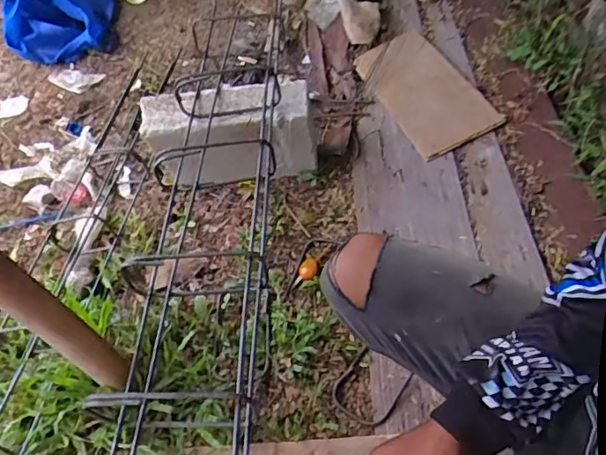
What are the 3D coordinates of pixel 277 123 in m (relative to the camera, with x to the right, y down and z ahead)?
(-0.050, -0.206, 1.051)

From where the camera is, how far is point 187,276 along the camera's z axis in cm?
102.6

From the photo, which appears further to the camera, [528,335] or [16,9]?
[16,9]

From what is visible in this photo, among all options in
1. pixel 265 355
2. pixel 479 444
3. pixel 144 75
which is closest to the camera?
pixel 479 444

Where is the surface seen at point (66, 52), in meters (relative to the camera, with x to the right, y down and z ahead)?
(-0.660, -0.488, 1.473)

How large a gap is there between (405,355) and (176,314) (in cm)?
50.4

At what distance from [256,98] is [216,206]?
10.27 inches

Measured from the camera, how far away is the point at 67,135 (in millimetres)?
1315

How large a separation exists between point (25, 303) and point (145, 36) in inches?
44.50

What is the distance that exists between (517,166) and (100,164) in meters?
0.908

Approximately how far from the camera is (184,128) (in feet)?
3.379

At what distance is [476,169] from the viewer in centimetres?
104.8

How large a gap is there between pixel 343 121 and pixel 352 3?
0.399m

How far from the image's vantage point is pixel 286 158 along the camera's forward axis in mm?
1133

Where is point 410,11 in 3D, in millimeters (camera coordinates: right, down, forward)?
(276, -553, 1350)

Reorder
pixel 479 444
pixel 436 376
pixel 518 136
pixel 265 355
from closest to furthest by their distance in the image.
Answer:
pixel 479 444
pixel 436 376
pixel 265 355
pixel 518 136

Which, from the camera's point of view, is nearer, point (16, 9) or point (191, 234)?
point (191, 234)

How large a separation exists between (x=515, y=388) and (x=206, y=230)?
0.778 metres

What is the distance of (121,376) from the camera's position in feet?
2.565

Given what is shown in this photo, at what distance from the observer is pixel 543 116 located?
1050 millimetres

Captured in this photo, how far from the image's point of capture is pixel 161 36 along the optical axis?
4.970ft

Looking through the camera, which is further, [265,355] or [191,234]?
[191,234]

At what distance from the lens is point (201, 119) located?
1030 millimetres
